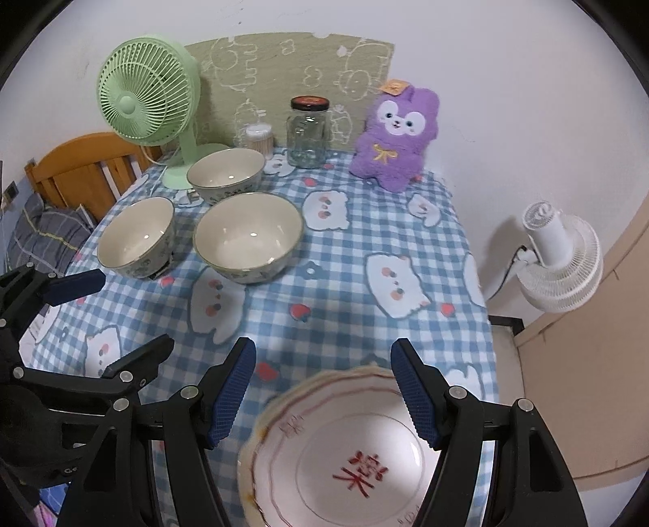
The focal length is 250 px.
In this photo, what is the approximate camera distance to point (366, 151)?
41.4 centimetres

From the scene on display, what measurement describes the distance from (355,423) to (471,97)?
23.62 inches

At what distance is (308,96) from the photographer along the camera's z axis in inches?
15.18

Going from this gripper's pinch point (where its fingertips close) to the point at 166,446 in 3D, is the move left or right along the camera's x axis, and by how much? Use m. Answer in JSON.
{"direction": "left", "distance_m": 0.045}

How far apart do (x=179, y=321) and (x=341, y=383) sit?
20.6cm

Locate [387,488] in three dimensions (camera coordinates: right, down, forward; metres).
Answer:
(0.058, 0.186, 0.158)

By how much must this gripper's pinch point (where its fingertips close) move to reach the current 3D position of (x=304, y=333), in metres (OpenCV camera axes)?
(-0.021, 0.024, 0.141)

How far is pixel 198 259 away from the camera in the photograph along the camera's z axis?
0.32 m

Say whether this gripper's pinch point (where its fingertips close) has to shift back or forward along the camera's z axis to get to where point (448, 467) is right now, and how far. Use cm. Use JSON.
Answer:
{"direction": "back", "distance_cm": 8.5}

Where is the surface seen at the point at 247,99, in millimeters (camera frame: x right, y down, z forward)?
(-162, -390, 422)

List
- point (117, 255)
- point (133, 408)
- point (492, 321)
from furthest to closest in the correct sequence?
point (492, 321) > point (117, 255) > point (133, 408)

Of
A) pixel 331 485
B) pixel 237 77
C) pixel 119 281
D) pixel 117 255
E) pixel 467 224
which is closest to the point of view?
pixel 331 485

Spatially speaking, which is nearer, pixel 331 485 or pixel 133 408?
pixel 133 408

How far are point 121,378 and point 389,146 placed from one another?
0.47 m

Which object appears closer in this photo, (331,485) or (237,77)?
(331,485)

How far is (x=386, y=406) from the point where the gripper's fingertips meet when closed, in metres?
0.11

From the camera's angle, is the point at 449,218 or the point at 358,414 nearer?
the point at 358,414

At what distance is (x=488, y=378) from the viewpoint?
0.25 meters

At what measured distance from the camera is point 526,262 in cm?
48.4

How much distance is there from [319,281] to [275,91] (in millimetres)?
417

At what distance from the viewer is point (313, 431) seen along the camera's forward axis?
0.584 ft

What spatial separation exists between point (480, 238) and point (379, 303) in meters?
0.58

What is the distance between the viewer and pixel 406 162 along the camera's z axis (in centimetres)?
39.8

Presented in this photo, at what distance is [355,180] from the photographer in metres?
0.46

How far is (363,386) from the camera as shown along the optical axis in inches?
7.40

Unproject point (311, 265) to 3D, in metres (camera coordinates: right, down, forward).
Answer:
(-0.015, -0.017, 0.328)
